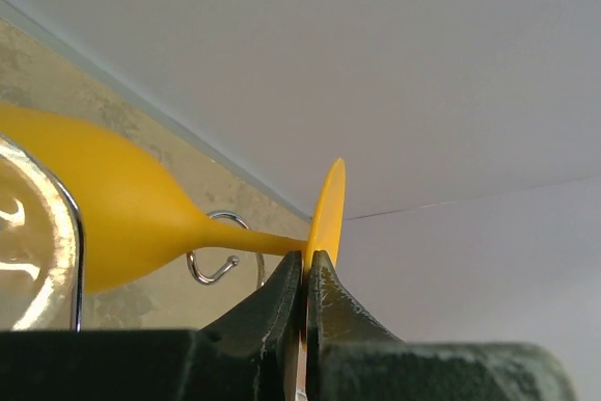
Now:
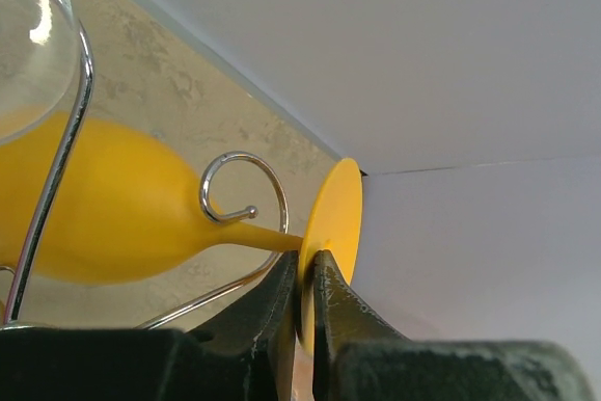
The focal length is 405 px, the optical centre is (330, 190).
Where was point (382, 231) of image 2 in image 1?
[341, 275]
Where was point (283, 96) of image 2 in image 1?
[243, 158]
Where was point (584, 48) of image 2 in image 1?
[498, 108]
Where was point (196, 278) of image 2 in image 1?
hidden
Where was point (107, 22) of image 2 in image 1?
[84, 107]
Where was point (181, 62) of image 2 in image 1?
[151, 137]
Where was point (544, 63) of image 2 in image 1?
[468, 121]
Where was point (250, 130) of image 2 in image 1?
[216, 193]
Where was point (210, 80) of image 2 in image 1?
[177, 150]
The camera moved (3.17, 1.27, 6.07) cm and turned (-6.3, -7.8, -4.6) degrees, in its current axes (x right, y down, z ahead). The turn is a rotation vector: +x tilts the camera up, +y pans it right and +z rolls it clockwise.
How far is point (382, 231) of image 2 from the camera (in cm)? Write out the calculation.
Match in image 1: (341, 275)
Lens distortion: small
Corrected for the turn = (341, 275) rotated by (6.3, 7.8, 4.6) degrees = (391, 233)
Parallax in x = 391 - 382 = 9 px, too small to triangulate
Depth by eye ≈ 96.7 cm
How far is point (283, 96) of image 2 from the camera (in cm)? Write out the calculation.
Match in image 1: (243, 158)
Lens distortion: small
Corrected for the turn = (243, 158) rotated by (6.3, 7.8, 4.6) degrees = (303, 109)
Parallax in x = 303 - 283 = 20 px
Pixels from centre = 303 - 330 = -27 px
Depth = (focal length * move right - pixels from centre * move ahead) / parallax = (405 * 3.17 - (-27) * 6.07) / 20 = (1283.85 - (-163.89)) / 20 = 1447.74 / 20 = 72.4 cm
